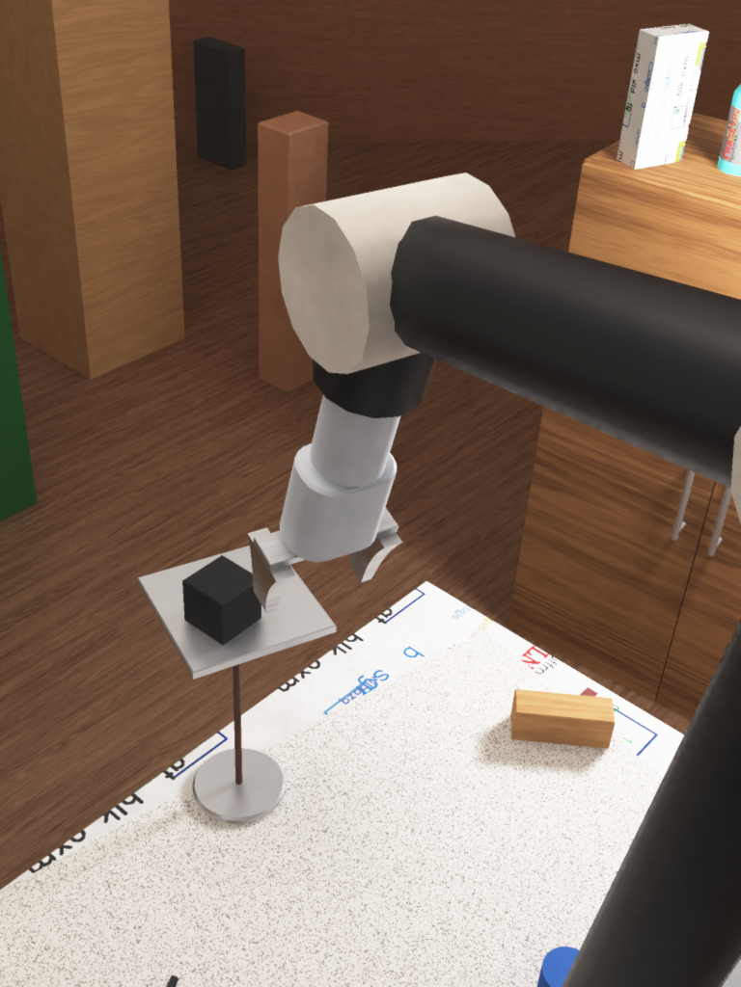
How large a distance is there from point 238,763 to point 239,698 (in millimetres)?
82

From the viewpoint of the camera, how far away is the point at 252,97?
158.82 inches

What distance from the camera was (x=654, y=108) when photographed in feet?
5.25

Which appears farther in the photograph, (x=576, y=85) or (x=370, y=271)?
(x=576, y=85)

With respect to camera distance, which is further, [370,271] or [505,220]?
[505,220]

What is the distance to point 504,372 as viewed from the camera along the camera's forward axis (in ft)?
1.57

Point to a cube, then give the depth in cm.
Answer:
(221,600), 88.6 cm

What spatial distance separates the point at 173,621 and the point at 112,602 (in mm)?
1289

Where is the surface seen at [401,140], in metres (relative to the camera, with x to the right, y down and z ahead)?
(0.111, -1.256, 4.202)

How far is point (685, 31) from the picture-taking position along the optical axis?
156.7 cm

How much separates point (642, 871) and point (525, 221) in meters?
3.37

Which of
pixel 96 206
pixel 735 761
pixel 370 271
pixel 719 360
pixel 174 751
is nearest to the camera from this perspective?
pixel 719 360

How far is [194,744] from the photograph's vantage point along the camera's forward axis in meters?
1.91

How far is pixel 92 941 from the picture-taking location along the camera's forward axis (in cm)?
95.1

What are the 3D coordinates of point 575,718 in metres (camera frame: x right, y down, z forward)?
(0.195, 0.214, 1.124)

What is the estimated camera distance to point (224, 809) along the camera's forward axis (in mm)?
1054

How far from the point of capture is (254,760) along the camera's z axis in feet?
3.61

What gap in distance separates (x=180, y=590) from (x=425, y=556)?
139.5 centimetres
